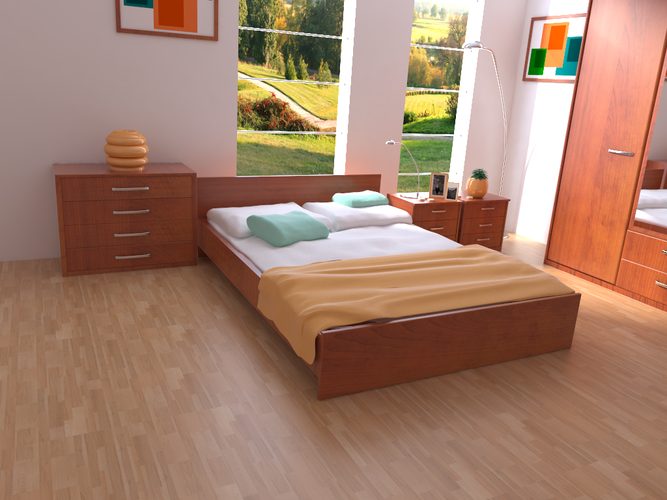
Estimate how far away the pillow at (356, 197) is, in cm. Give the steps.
Edges: (332, 201), (385, 196)
Physical span ≈ 38.5 cm
Span in pixels = sqrt((385 - 332)^2 + (201 - 196)^2) = 53 px
Focal length ≈ 580 px
Depth = focal length * physical span / span in pixels = 580 * 38.5 / 53 = 421.3 cm
